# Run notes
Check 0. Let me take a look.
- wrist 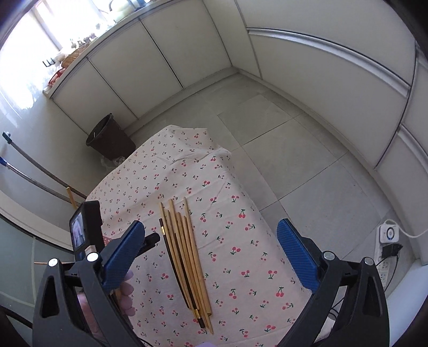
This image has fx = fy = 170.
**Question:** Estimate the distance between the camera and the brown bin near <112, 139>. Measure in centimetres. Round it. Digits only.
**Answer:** 87

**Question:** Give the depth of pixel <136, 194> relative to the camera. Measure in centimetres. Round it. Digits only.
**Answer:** 41

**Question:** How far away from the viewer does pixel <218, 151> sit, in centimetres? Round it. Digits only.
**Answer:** 42

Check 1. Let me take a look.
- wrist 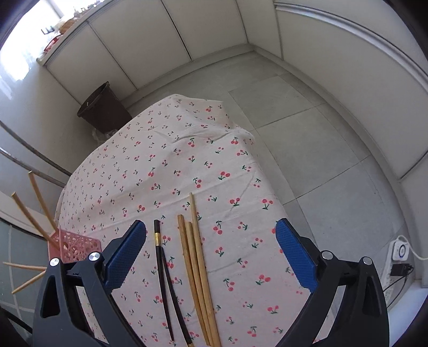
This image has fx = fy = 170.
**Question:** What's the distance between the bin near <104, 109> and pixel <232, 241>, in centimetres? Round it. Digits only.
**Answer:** 89

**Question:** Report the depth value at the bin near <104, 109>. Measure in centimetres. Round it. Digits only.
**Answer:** 69

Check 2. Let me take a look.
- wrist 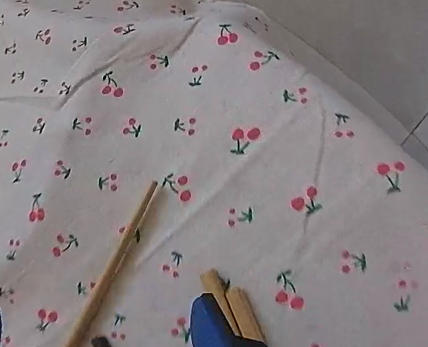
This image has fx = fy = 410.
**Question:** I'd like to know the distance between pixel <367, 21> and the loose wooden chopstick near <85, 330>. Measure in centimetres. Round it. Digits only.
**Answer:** 47

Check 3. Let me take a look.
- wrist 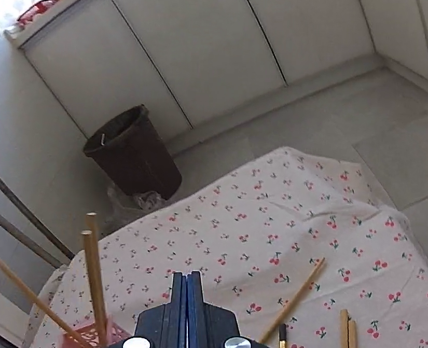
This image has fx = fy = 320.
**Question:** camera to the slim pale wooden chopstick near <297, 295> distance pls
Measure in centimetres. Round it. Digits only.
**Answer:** 33

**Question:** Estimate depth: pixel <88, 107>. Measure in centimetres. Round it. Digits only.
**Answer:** 117

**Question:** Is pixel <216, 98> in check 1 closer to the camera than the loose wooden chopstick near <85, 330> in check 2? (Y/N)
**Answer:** N

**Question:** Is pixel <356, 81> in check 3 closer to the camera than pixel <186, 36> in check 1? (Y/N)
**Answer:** N

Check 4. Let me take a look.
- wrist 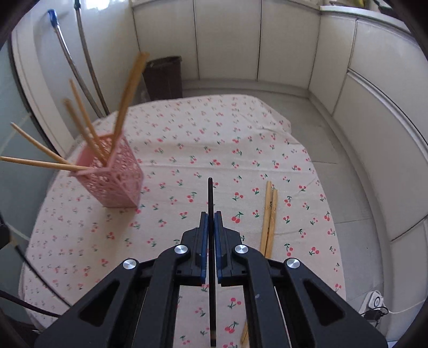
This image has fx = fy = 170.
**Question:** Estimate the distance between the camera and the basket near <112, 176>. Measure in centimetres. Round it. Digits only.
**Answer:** 18

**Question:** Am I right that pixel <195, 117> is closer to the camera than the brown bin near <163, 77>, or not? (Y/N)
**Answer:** Y

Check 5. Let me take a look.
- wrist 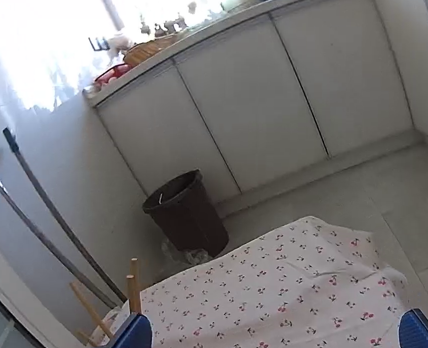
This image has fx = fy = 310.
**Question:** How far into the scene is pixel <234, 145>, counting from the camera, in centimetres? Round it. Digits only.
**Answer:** 127

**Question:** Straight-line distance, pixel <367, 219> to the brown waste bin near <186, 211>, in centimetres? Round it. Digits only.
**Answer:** 62

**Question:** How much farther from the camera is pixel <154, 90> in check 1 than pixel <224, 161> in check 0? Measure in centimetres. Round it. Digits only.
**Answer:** 59

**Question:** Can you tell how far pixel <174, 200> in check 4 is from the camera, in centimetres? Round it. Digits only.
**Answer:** 25

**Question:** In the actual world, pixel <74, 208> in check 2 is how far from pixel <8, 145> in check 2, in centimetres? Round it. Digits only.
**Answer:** 8

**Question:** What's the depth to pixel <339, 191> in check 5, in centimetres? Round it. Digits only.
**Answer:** 114

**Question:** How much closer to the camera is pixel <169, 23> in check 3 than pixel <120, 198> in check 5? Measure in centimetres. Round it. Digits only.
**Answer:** 20

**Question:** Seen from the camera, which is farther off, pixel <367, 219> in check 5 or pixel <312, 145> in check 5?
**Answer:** pixel <312, 145> in check 5

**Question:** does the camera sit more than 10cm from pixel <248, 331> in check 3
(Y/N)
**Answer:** Y

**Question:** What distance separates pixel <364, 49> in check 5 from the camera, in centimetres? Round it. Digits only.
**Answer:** 103

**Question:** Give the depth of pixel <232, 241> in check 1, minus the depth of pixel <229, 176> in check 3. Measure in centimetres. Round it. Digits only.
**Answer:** -37

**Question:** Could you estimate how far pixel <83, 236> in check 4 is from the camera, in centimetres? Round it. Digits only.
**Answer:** 21

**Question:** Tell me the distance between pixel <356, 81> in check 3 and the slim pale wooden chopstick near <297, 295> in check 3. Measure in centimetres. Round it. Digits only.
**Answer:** 109

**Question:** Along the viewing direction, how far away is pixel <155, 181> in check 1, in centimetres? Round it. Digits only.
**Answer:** 27

